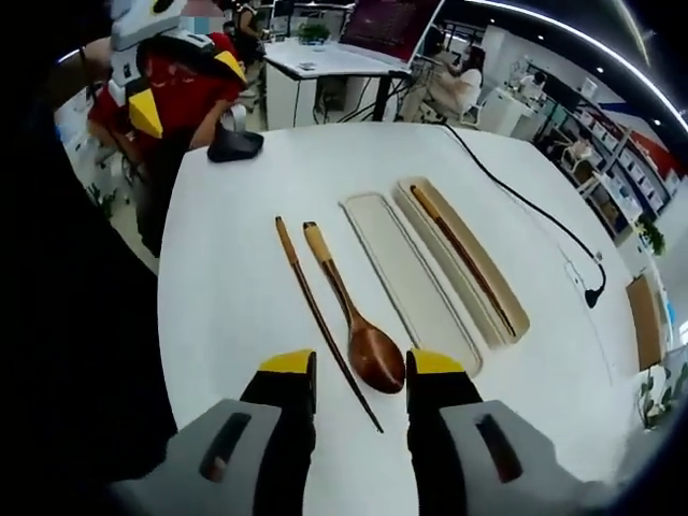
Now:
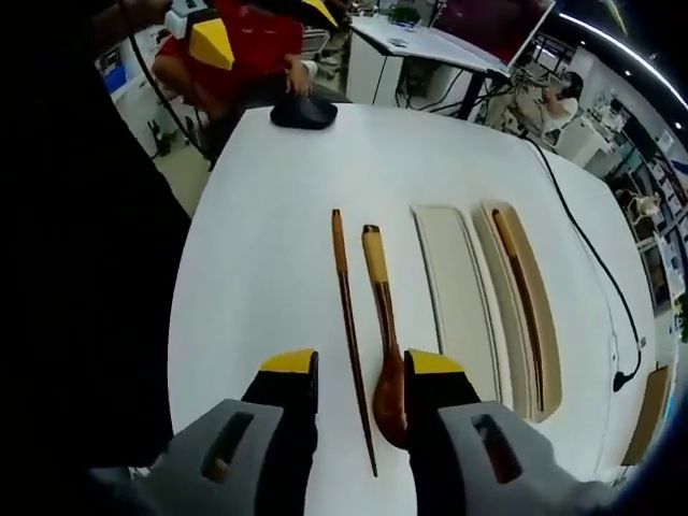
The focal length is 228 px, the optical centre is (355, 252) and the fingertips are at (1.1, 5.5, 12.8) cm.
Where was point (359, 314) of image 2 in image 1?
[316, 289]
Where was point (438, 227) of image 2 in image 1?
[364, 210]
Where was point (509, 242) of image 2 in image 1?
[430, 207]
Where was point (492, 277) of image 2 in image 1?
[423, 239]
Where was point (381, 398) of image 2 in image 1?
[355, 351]
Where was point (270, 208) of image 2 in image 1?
[223, 228]
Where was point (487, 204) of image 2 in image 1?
[403, 183]
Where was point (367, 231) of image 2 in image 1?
[306, 227]
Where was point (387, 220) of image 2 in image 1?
[321, 215]
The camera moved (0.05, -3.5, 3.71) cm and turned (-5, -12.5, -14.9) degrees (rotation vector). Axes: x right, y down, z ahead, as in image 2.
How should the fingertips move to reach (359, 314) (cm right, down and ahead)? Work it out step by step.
Same point in image 1: (316, 289)
Lens distortion: small
Corrected for the turn = (316, 289) rotated by (5, 12.5, 14.9) degrees = (360, 264)
Shift in y = 264 - 314 = -50 px
Pixels from centre = 264 - 252 = 12 px
Depth = (focal length * move down - pixels from centre * move ahead) / shift = (228 * (-3.5) - 12 * 3.71) / (-50) = (-798 - 44.52) / (-50) = -842.52 / (-50) = 16.9 cm
Right of the camera = (x - centre x) * depth / focal length = (359 - 355) * 16.9 / 228 = 0.3 cm
Down from the camera = (y - centre y) * depth / focal length = (314 - 252) * 16.9 / 228 = 4.6 cm
Offset = (right, down, depth) - fingertips = (0.3, 4.6, 16.9) - (1.1, 5.5, 12.8) = (-0.8, -0.9, 4.1) cm
If I closed now, would that point be between the fingertips? no
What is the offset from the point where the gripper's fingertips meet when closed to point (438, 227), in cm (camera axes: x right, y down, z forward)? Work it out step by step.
Same point in image 1: (364, 210)
Lens distortion: small
Corrected for the turn = (364, 210) rotated by (5, 12.5, 14.9) degrees = (429, 198)
Shift in y = 198 - 227 = -29 px
Pixels from centre = 198 - 252 = -54 px
Depth = (focal length * move down - pixels from centre * move ahead) / shift = (228 * (-3.5) - (-54) * 3.71) / (-29) = (-798 - (-200.34)) / (-29) = -597.66 / (-29) = 20.6 cm
Right of the camera: about 7.9 cm
Down from the camera: about -2.4 cm
Offset = (right, down, depth) - fingertips = (7.9, -2.4, 20.6) - (1.1, 5.5, 12.8) = (6.8, -7.9, 7.8) cm
If I closed now, would that point be between the fingertips? no
